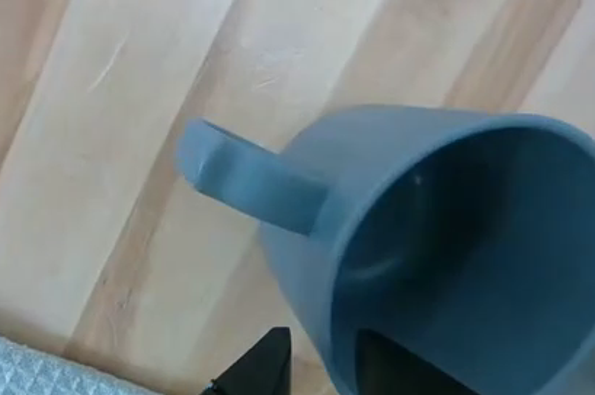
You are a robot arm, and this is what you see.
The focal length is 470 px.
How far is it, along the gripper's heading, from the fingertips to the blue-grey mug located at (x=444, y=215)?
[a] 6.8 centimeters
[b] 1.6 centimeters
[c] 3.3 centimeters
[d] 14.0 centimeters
a
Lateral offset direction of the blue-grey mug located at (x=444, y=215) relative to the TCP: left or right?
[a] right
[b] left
a
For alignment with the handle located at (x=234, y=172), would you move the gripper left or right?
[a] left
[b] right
a
